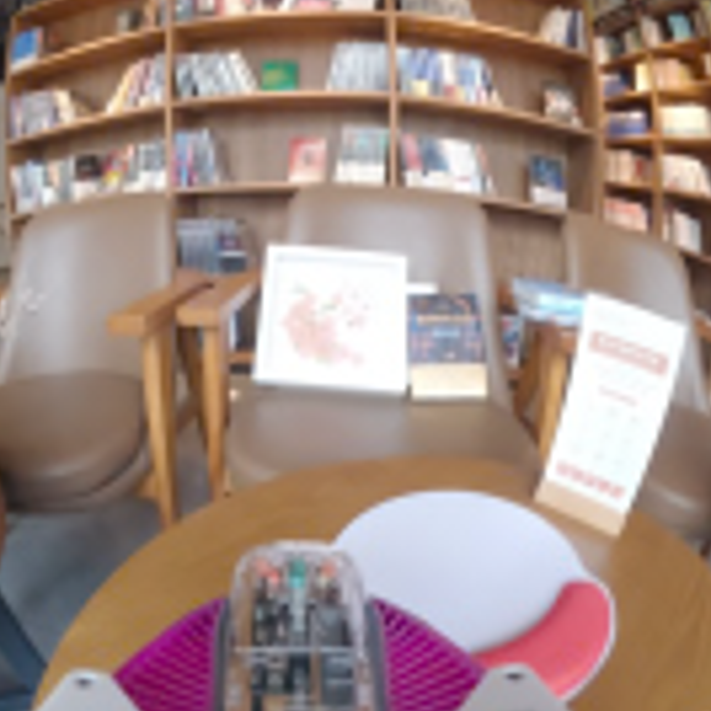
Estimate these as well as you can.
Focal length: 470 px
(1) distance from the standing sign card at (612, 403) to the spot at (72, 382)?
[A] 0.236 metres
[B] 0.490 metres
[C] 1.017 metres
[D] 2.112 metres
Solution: C
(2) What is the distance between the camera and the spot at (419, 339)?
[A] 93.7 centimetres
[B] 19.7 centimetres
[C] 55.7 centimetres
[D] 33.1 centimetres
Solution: A
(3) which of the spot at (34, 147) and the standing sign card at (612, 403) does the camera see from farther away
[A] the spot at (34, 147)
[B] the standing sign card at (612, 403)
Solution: A
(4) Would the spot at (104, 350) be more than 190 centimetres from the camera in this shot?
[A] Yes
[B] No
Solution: B
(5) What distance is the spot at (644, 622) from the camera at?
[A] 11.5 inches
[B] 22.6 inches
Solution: A
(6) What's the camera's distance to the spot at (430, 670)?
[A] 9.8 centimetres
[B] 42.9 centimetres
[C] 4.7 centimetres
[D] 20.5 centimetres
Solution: A
